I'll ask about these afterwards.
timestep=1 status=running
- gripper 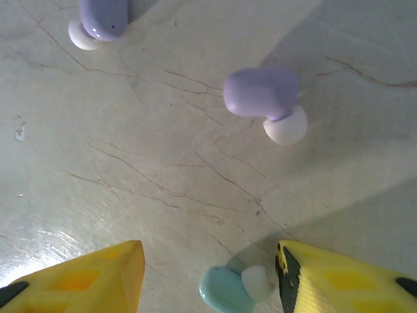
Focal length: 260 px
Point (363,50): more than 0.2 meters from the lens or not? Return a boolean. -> False
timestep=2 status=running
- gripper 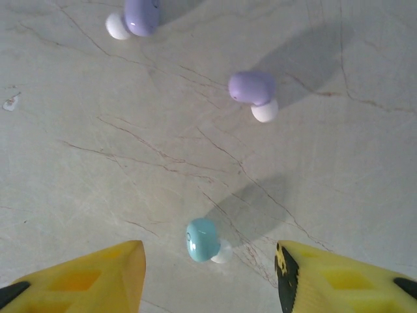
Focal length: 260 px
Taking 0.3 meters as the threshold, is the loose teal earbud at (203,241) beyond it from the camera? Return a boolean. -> False
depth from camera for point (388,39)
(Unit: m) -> 0.127 meters
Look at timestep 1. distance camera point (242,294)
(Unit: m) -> 0.100 meters
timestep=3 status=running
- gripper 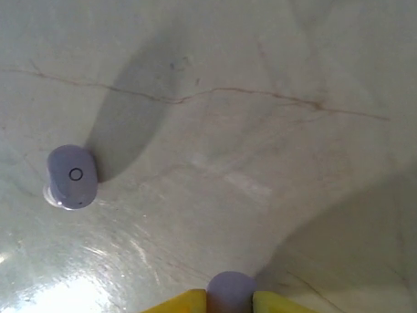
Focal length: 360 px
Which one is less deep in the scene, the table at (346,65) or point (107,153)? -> The table at (346,65)
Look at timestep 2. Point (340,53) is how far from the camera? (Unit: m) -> 0.127 meters
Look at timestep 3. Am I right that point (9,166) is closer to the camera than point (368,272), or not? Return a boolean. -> False
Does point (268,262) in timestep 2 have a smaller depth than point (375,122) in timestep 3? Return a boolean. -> False
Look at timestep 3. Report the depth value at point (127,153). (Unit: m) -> 0.114 meters
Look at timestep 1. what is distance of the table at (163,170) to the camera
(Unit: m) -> 0.103 meters
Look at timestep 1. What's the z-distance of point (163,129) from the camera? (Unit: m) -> 0.098 meters
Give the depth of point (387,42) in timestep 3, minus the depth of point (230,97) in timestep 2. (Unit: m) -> -0.063 meters
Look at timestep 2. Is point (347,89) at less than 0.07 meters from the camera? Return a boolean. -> False
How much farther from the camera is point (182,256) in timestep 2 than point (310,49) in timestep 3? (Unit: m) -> 0.064 meters
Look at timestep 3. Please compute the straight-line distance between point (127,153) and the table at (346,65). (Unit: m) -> 0.070 meters
